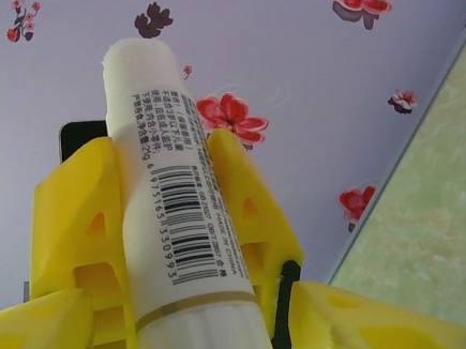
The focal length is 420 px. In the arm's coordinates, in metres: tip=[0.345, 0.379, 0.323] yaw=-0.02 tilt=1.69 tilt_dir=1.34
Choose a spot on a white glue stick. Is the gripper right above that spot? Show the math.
White glue stick: pixel (203, 335)
Spot straight below the gripper: (190, 304)
Gap right in the picture ≈ 0.006 m
Gap up in the picture ≈ -0.021 m
Picture right, in the arm's axes = (cos(yaw), sin(yaw)) = (cos(-0.02), sin(-0.02)) = (1.000, -0.020)
Picture up, in the arm's axes = (-sin(yaw), cos(yaw)) = (0.020, 1.000)
Move = gap right × picture right + gap up × picture up = 0.006 × (1.000, -0.020) + (-0.021) × (0.020, 1.000) = (0.006, -0.021) m
Goal = tip + move = (0.345, 0.379) + (0.006, -0.021) = (0.351, 0.358) m
Distance to move = √(0.006² + (-0.021)²) = 0.022 m
Lined up (within 0.02 m)? 0.022 ≥ 0.02, so no
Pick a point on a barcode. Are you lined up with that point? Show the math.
Barcode: pixel (188, 231)
Spot straight below the gripper: (190, 304)
Gap right in the picture ≈ 0.017 m
Gap up in the picture ≈ -0.009 m, after correcting for the viewing angle (in raw pixels, the point is above the landing spot)
Picture right, in the arm's axes = (cos(yaw), sin(yaw)) = (cos(-0.02), sin(-0.02)) = (1.000, -0.020)
Picture up, in the arm's axes = (-sin(yaw), cos(yaw)) = (0.020, 1.000)
Move = gap right × picture right + gap up × picture up = 0.017 × (1.000, -0.020) + (-0.009) × (0.020, 1.000) = (0.017, -0.009) m
Goal = tip + move = (0.345, 0.379) + (0.017, -0.009) = (0.362, 0.370) m
Distance to move = √(0.017² + (-0.009)²) = 0.019 m
Lined up (within 0.02 m)? 0.019 < 0.02, so yes
